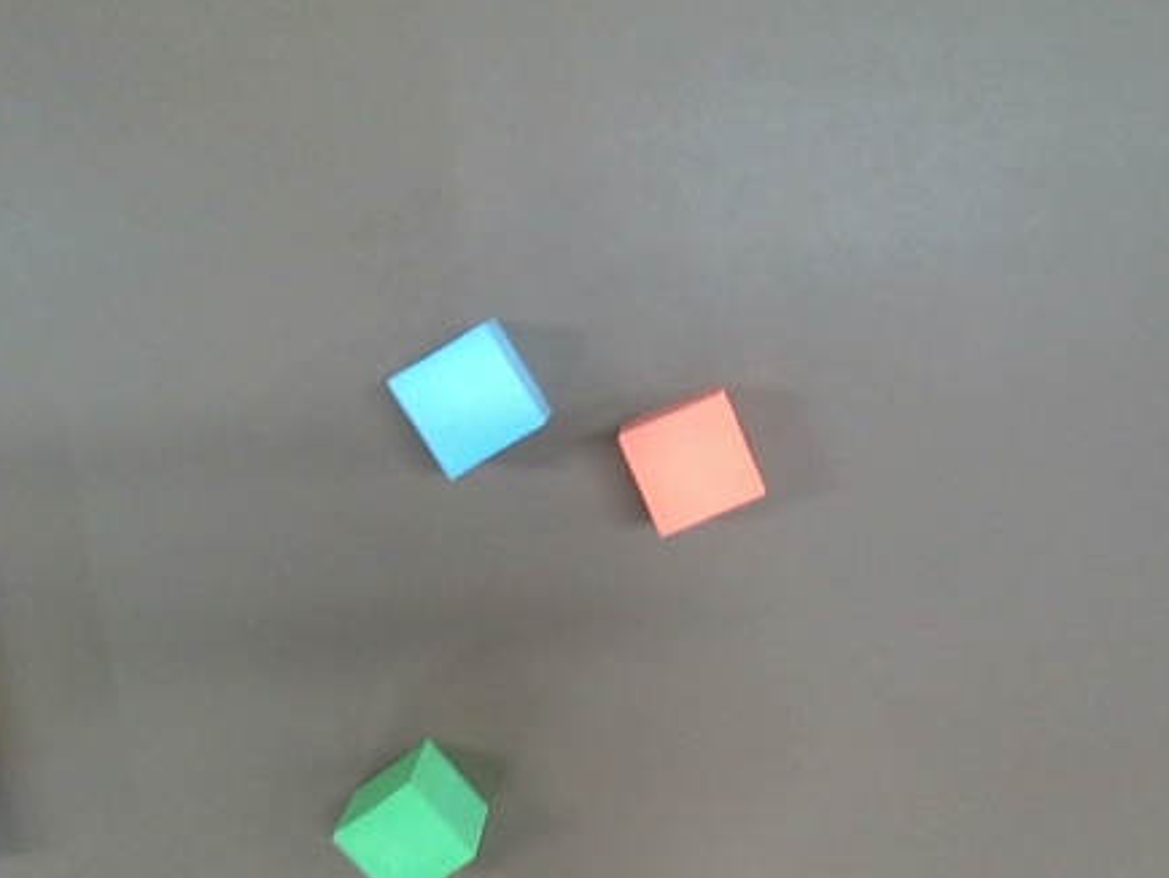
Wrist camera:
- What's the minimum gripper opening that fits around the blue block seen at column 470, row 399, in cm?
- About 6.5 centimetres across.
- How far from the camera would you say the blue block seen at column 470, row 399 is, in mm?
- Looks like 546 millimetres.
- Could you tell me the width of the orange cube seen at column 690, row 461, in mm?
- roughly 64 millimetres
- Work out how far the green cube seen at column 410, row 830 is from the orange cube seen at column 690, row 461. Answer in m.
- Just about 0.272 metres.
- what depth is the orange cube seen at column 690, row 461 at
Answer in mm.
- Somewhere near 561 millimetres.
